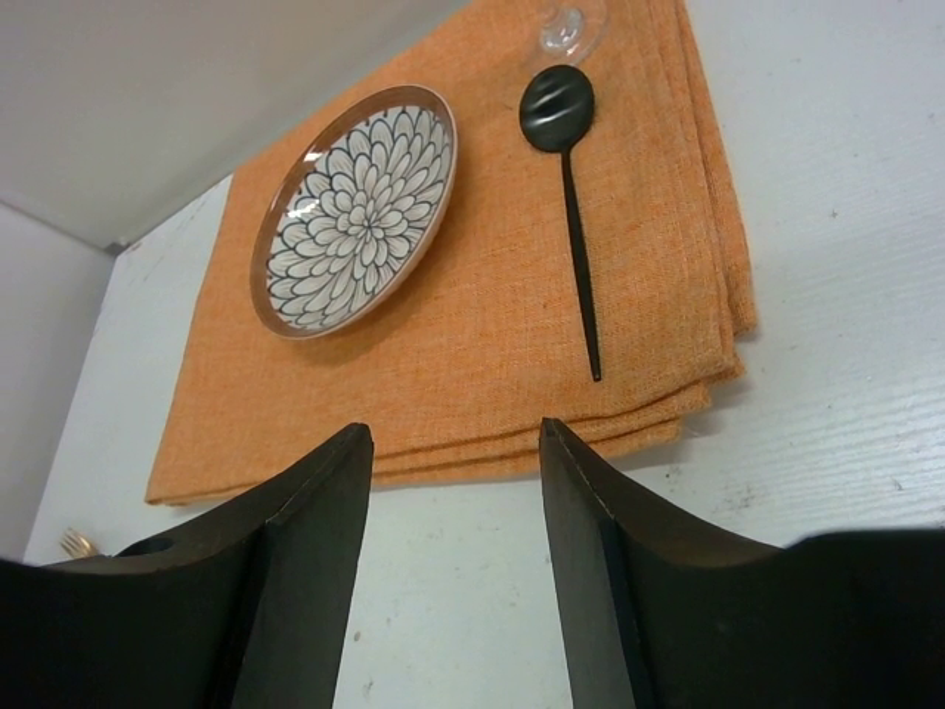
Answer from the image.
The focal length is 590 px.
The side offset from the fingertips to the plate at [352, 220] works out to 8.9 centimetres left.
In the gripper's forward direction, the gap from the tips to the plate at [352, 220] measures 29.3 centimetres.
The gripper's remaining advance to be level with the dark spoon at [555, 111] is 25.3 centimetres.
